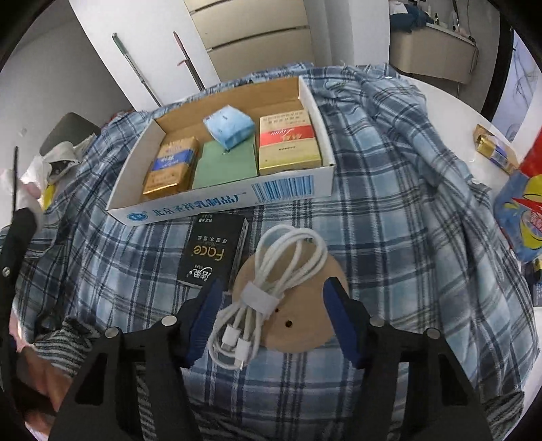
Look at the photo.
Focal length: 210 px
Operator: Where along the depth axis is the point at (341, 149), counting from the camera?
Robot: Roughly 0.203 m
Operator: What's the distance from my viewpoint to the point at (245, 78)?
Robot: Roughly 0.317 m
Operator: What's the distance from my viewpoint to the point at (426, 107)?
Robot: Roughly 0.200 m
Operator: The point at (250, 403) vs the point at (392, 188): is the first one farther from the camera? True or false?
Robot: False
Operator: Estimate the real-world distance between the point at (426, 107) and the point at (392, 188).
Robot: Roughly 0.178 m
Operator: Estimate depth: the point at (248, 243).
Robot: Roughly 0.177 m
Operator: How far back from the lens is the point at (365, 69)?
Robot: Roughly 0.284 m
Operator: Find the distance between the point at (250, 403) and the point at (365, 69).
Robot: Roughly 0.508 m
